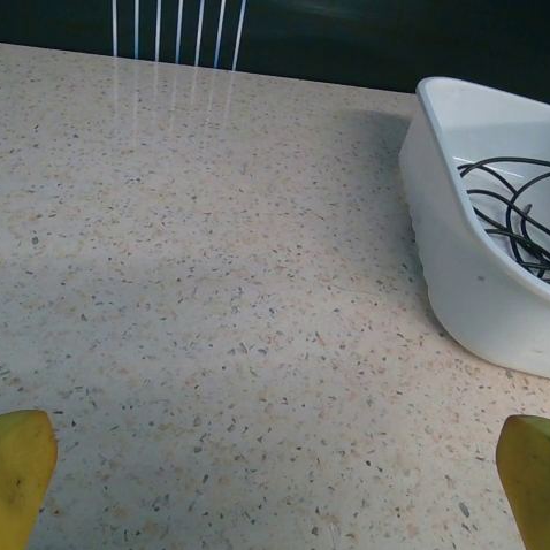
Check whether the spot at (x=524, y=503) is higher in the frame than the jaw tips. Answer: No.
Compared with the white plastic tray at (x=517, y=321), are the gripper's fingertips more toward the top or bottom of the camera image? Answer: Bottom.
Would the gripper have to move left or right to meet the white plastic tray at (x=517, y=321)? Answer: Right.
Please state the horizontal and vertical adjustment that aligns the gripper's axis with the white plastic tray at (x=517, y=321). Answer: 10.8 centimetres right / 3.6 centimetres down.
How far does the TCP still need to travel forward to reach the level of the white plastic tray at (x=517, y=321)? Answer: 10.2 centimetres.
